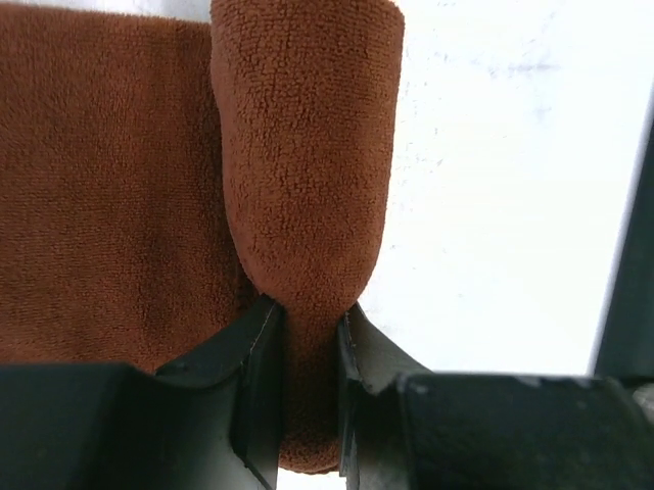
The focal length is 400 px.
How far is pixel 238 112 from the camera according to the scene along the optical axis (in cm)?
11.0

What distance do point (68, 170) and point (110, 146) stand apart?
1.5 cm

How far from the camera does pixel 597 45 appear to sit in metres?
0.194

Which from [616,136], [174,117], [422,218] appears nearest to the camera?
[174,117]

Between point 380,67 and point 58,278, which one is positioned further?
point 58,278

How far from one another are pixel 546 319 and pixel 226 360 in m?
0.207

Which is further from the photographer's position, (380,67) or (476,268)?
(476,268)

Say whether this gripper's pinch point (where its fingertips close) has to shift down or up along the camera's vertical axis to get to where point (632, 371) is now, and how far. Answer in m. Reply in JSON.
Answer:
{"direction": "down", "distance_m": 0.064}

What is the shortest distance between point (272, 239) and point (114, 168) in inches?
2.44

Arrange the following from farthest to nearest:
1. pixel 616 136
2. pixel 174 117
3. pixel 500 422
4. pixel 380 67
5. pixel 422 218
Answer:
pixel 616 136 > pixel 422 218 > pixel 174 117 > pixel 380 67 > pixel 500 422

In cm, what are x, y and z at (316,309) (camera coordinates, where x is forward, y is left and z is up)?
(11.6, 0.2, -1.7)

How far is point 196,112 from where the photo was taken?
13.4 centimetres

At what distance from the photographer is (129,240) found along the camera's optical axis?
0.137m

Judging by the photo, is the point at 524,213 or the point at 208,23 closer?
the point at 208,23

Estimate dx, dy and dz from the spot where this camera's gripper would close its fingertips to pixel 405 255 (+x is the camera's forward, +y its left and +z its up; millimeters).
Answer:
(37, -42, 14)

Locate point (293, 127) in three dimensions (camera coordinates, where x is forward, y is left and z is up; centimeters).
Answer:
(10.6, 0.8, 3.2)

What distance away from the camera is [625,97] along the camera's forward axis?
20.8 centimetres

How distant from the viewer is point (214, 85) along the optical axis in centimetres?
11.7

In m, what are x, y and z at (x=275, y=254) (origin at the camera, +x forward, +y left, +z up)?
(0.114, 0.014, -0.001)

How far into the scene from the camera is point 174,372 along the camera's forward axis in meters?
0.071

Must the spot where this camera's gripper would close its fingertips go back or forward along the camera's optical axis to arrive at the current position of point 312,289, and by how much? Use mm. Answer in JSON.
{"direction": "back", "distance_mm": 34}

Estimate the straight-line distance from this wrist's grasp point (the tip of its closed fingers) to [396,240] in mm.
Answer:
55

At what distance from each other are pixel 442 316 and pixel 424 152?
3.23 inches

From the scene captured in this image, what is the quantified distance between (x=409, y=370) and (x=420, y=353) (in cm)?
13.5

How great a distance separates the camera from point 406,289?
0.626 ft

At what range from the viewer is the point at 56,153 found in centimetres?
12.6

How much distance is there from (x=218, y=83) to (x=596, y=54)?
0.189 meters
